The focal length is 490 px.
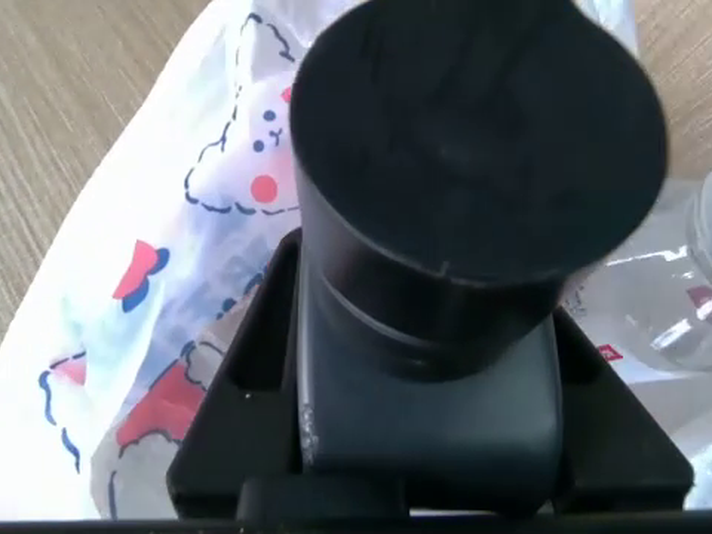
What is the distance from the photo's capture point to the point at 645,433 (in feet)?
0.253

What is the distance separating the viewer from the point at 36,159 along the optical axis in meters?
0.243

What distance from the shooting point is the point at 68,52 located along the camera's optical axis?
264mm

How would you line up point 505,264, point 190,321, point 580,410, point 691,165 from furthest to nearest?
point 691,165, point 190,321, point 580,410, point 505,264

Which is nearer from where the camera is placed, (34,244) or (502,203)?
(502,203)

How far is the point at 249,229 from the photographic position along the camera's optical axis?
0.231m

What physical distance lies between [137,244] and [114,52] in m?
0.157

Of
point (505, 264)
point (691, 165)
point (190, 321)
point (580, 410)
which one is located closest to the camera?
point (505, 264)

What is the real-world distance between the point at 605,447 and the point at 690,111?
0.276 m

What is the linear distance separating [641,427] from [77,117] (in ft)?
0.923

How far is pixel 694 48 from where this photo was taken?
0.258 metres

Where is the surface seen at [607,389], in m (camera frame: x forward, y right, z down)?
(0.085, 0.043, 0.021)

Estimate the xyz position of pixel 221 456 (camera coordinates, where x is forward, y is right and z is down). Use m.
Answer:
(0.071, -0.020, 0.028)

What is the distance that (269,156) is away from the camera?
0.745ft

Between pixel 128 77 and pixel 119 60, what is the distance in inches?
0.51

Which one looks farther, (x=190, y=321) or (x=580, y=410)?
(x=190, y=321)

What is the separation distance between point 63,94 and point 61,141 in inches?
1.14

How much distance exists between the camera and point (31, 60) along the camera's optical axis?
259mm

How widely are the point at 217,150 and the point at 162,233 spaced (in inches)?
1.68

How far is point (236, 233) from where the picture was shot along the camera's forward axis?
228 mm

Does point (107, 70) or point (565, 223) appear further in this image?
point (107, 70)

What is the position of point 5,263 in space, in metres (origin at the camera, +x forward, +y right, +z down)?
(0.225, -0.165, -0.002)

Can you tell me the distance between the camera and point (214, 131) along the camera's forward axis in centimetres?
19.9
